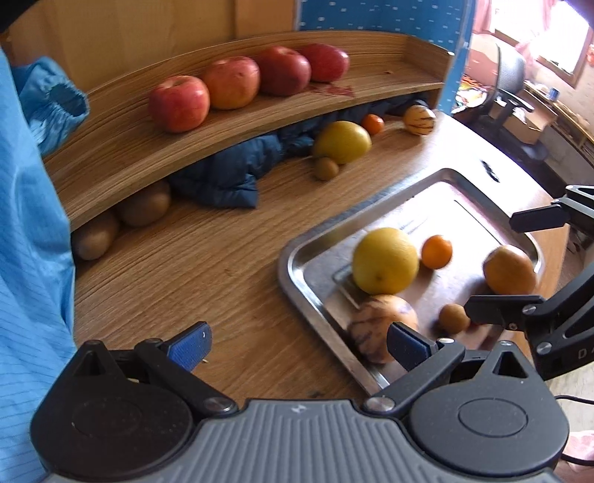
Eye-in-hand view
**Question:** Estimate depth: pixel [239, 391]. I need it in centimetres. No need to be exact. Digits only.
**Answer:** 18

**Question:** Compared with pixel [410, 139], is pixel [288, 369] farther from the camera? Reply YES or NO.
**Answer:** NO

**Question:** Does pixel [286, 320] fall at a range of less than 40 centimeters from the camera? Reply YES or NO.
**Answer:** YES

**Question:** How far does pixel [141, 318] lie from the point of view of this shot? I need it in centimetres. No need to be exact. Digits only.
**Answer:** 21

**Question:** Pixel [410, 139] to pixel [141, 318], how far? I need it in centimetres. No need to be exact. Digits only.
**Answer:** 43

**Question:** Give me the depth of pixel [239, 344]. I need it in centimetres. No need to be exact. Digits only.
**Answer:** 20

